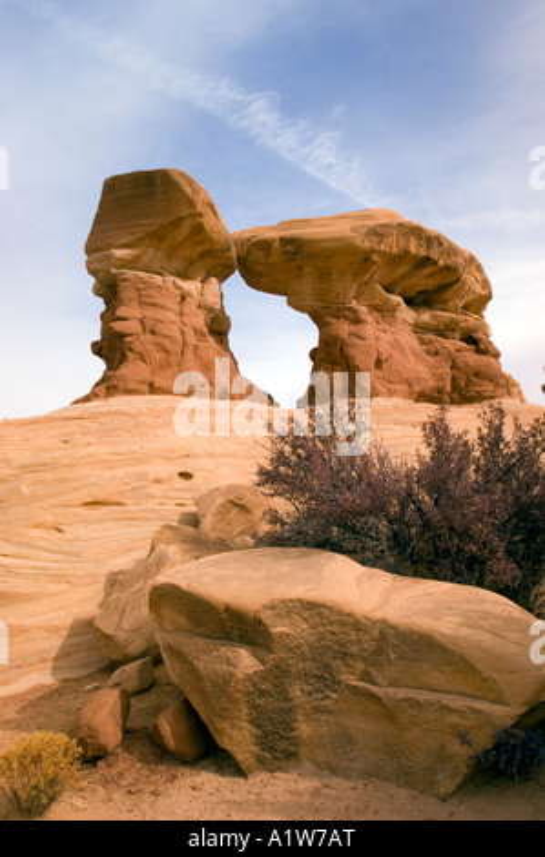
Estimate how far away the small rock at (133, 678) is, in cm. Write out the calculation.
Opposite edges: (107, 685), (153, 664)
Physical span ≈ 32.5 cm
Apparent span = √((153 − 107)² + (685 − 664)²) = 51 px
Focal length ≈ 620 px
Distance from the camera = focal length × physical span ÷ apparent span = 620 × 32.5 ÷ 51 = 395.1 cm
